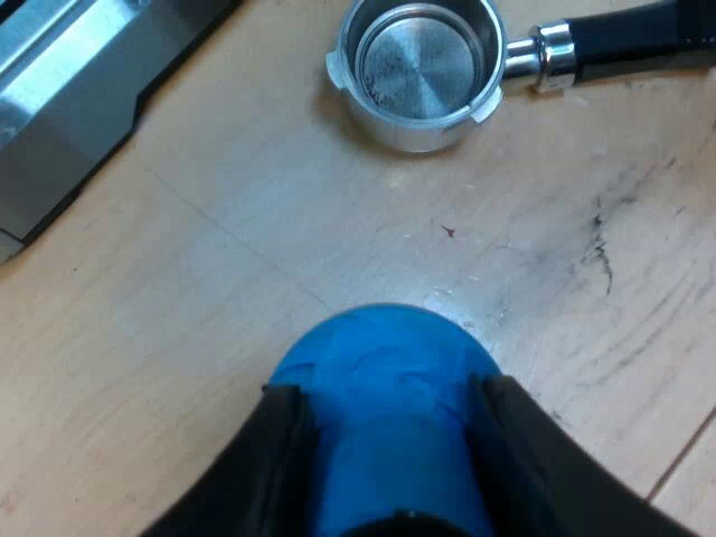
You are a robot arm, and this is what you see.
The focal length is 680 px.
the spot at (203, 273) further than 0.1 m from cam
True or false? true
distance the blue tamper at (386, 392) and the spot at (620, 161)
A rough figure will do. 0.21 m
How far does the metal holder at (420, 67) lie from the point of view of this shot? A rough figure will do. 0.26 m
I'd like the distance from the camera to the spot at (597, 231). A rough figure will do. 0.27 m
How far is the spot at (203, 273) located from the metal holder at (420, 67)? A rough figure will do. 0.11 m
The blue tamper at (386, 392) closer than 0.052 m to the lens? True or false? false
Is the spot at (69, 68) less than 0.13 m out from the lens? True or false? false
